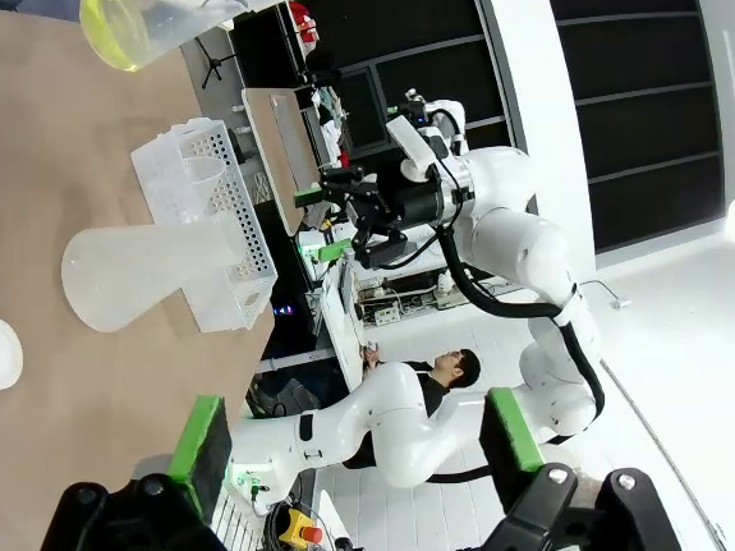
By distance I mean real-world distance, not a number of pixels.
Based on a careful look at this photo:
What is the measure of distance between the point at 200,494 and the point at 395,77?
14.516 feet

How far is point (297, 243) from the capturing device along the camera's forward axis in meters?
1.871

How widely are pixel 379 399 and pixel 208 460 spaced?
74.9cm

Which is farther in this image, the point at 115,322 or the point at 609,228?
the point at 609,228

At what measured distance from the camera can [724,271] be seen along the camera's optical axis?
3866 millimetres

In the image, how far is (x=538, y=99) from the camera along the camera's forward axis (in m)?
3.985

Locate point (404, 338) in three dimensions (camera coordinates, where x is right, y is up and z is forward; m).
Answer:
(0.384, -0.646, 4.736)

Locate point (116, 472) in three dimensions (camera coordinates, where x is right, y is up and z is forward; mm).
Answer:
(-230, -182, 356)

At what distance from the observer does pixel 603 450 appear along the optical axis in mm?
2681

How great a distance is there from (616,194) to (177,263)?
5.066m

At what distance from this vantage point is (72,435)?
315mm

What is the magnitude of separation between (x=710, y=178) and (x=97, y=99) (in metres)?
6.028

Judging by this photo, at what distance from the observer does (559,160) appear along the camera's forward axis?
167.05 inches

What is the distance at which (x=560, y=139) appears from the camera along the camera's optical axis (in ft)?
13.637

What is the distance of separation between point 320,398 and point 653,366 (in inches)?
104.48

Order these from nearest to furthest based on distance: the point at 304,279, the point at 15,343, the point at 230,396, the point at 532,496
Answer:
the point at 532,496 → the point at 15,343 → the point at 230,396 → the point at 304,279

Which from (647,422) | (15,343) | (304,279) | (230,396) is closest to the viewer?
(15,343)

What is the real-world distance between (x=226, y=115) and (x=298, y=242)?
219.7 cm

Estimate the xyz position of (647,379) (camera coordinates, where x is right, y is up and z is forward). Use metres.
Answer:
(2.183, -0.800, 3.087)

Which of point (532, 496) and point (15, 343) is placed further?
point (15, 343)

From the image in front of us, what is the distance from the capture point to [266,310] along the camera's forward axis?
0.917 meters

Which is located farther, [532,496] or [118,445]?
[118,445]

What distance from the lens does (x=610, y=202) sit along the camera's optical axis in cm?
450.0
